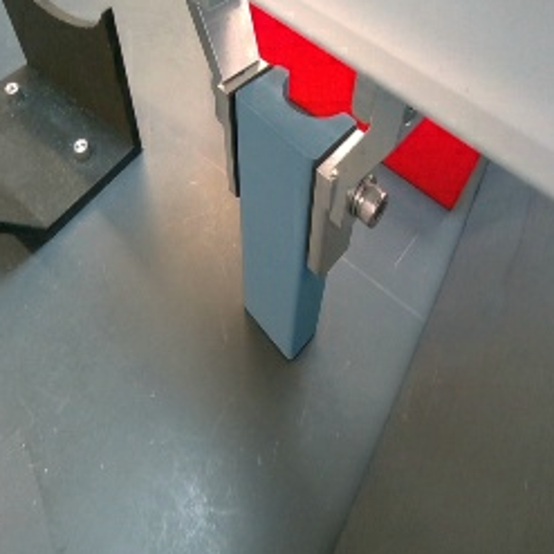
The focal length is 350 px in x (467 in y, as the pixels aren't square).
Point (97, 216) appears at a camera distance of 221 millimeters.
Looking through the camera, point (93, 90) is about 233 millimeters away.
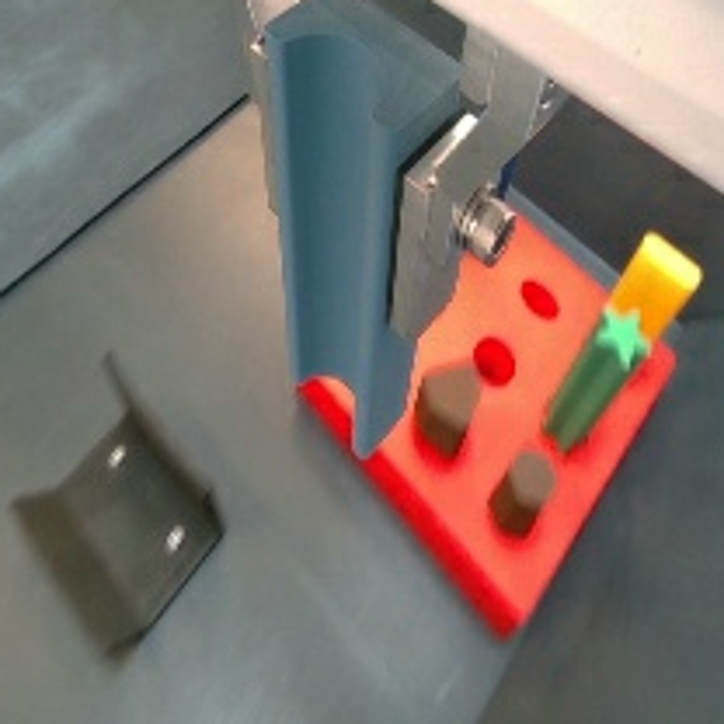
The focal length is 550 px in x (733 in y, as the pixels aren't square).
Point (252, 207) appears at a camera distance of 568 millimeters.
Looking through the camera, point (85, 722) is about 371 millimeters away.
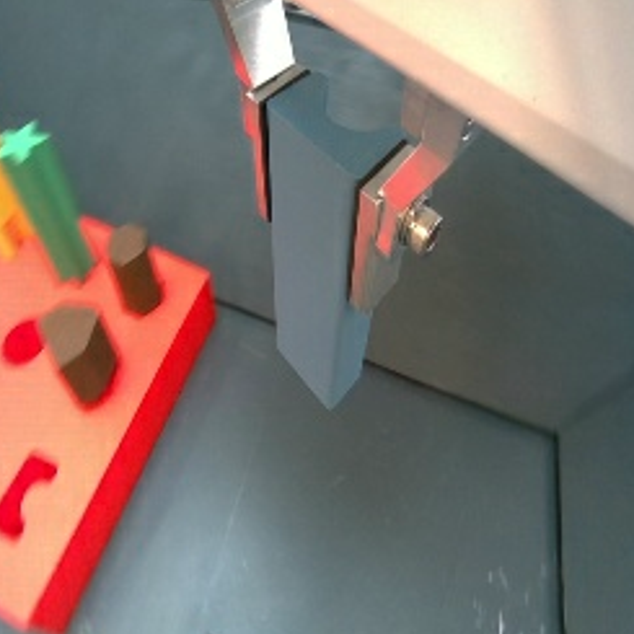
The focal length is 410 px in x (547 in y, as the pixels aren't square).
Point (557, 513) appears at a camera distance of 335 millimeters.
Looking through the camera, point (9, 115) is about 425 millimeters away.
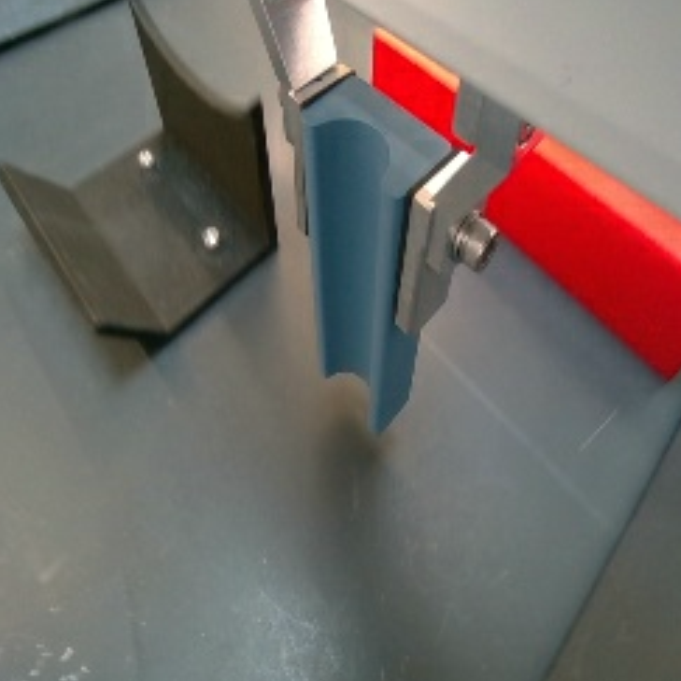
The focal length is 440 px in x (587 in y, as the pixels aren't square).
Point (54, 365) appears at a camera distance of 231 millimeters.
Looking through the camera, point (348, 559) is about 190 millimeters away.
